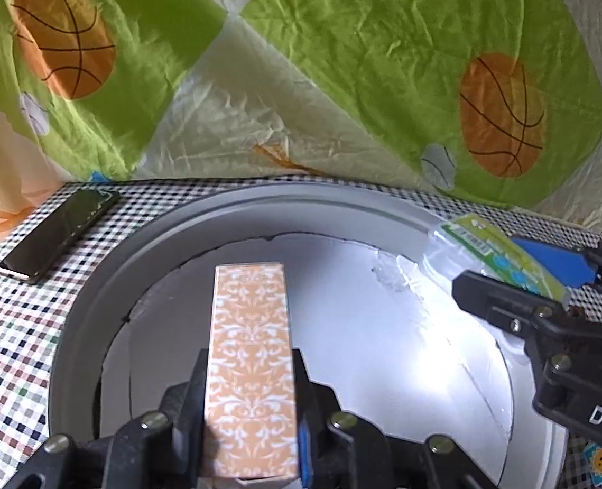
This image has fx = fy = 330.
The camera is separated from the spot at <365, 459> by sixty millimetres.
The Euclidean distance from the phone at <61, 242> to the round grey metal tray at <84, 340> measures one hundred eighty millimetres.
The range from the camera to the phone at <61, 242> is two hundred fifty-two millimetres.
The camera is separated from the spot at <43, 251> by two hundred thirty-nine millimetres.
The extra depth of the spot at <179, 381> over the narrow orange damask-patterned carton at <251, 366> is seventy-six millimetres.
The round grey metal tray at <84, 340> appears at a camera distance of one hundred thirty-two millimetres.
From the viewpoint of this photo, the spot at <230, 393> is eighty millimetres away.
